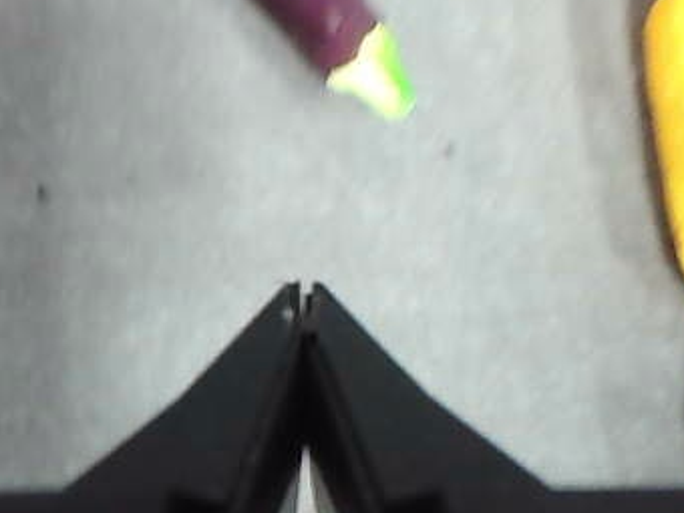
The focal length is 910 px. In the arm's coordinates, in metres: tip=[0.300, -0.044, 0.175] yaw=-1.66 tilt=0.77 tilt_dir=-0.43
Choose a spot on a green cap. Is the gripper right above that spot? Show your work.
Green cap: pixel (375, 77)
Spot straight below the gripper: (142, 397)
Error right in the image: about 0.068 m
Error up in the image: about 0.102 m
Image right, in the arm's axes = (cos(yaw), sin(yaw)) = (cos(-1.66), sin(-1.66)) = (-0.089, -0.996)
Image up, in the arm's axes = (-sin(yaw), cos(yaw)) = (0.996, -0.089)
Move = error right * image right + error up * image up = 0.068 * (-0.089, -0.996) + 0.102 * (0.996, -0.089) = (0.096, -0.077) m
New position = tip + move = (0.300, -0.044) + (0.096, -0.077) = (0.396, -0.121) m
Distance to move = sqrt(0.096^2 + (-0.077)^2) = 0.123 m
Lined up (within 0.02 m)? 0.123 >= 0.02, so no
